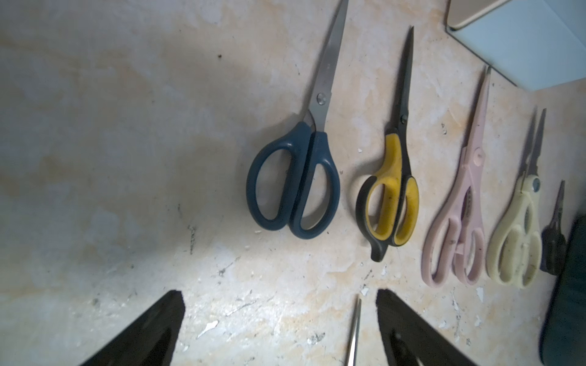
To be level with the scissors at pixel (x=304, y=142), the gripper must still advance 68 mm.
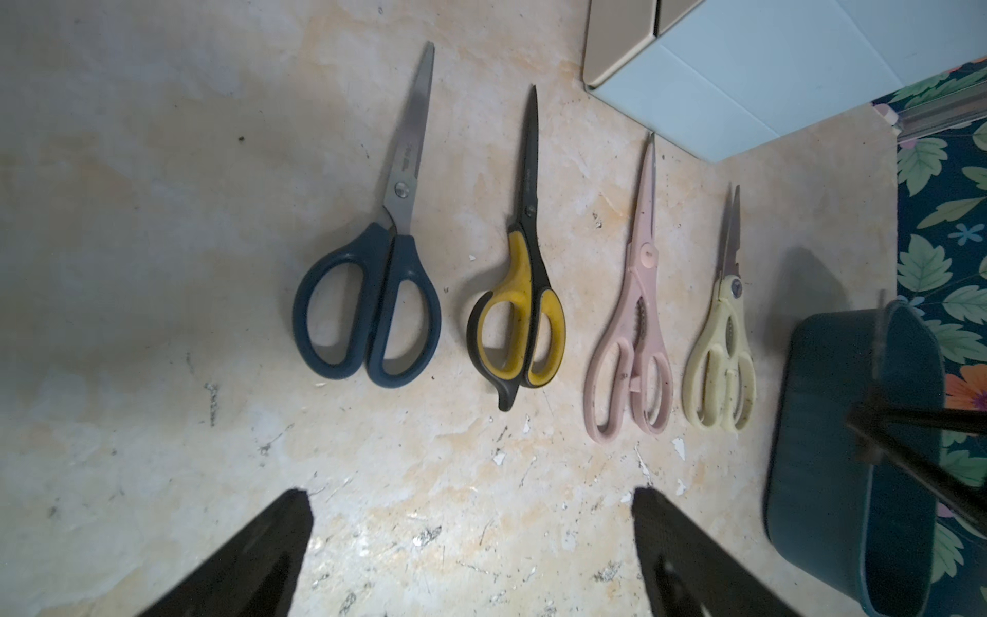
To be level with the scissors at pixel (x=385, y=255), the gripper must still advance 96 mm.
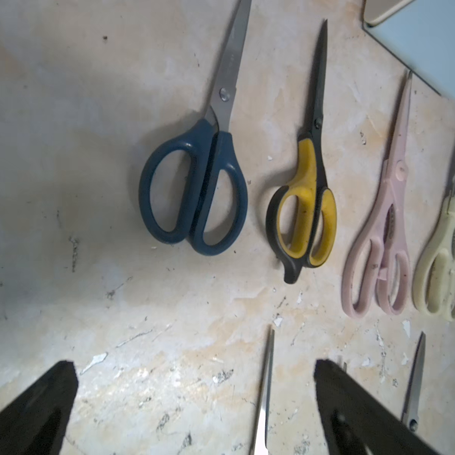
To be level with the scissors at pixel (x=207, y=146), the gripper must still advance 86 mm.
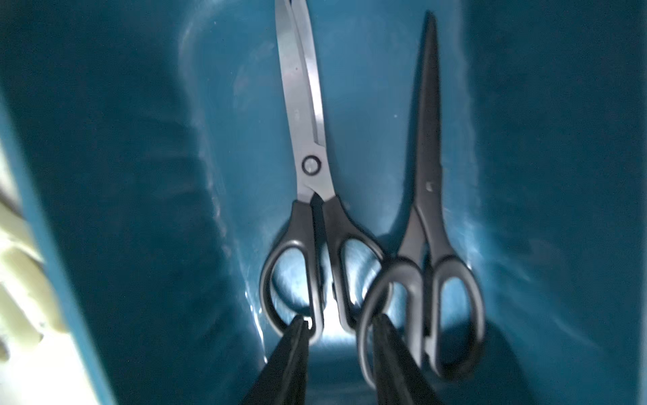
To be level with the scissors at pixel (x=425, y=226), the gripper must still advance 36 mm.
